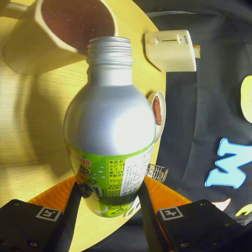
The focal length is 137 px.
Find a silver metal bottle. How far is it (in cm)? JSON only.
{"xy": [110, 122], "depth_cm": 7.0}
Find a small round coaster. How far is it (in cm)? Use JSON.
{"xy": [157, 111], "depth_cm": 48.1}
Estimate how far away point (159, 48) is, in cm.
34.7
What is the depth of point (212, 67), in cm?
53.4
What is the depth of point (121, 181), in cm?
8.8
